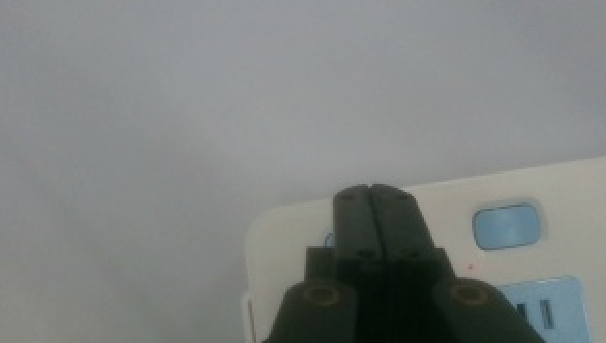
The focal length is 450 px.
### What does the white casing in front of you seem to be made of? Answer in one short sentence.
It seems to be made of plastic.

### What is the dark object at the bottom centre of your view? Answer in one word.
Gripper

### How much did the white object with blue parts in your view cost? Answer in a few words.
Can't tell from the photo.

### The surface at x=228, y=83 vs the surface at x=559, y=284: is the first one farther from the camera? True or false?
true

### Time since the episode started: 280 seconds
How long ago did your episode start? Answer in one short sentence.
It started 280 seconds ago.

